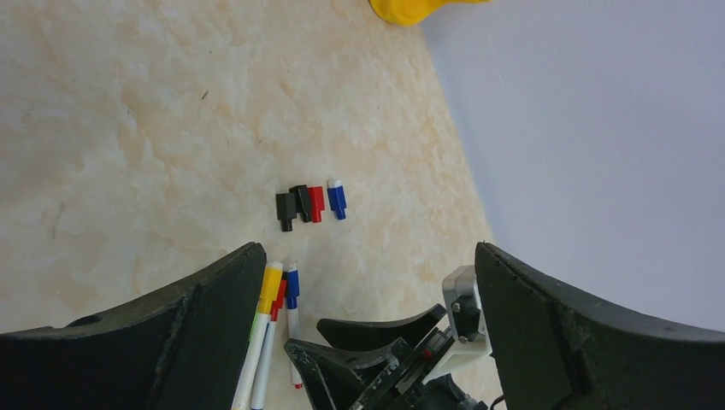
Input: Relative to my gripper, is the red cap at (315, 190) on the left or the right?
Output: left
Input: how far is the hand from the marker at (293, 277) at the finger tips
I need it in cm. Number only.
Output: 18.1
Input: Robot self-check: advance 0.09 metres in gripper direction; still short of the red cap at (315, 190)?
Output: yes
